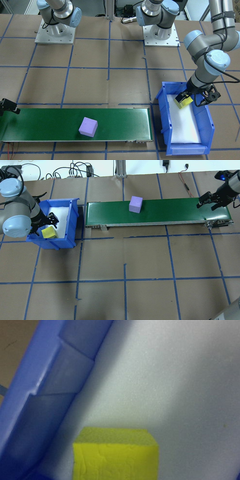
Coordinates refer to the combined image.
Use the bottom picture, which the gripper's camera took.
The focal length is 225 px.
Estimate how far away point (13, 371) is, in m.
0.245
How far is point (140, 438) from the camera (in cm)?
17.3
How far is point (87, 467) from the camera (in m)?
0.154
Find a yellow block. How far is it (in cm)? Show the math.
Position in the image: (115, 479)
Edge pixels: (73, 476), (157, 478)
Span in pixels = sqrt((157 - 73)**2 + (478 - 476)**2) = 84 px
Actual span ~ 5.7 cm
Depth = focal length * actual span / span in pixels = 225 * 5.7 / 84 = 15.3 cm
